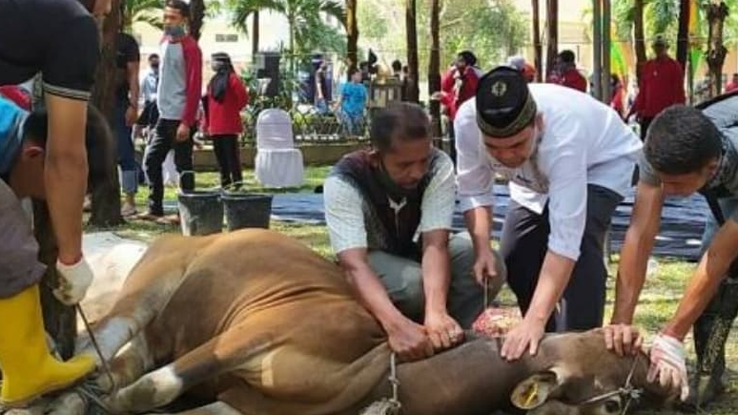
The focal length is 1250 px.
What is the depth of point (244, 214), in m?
8.641
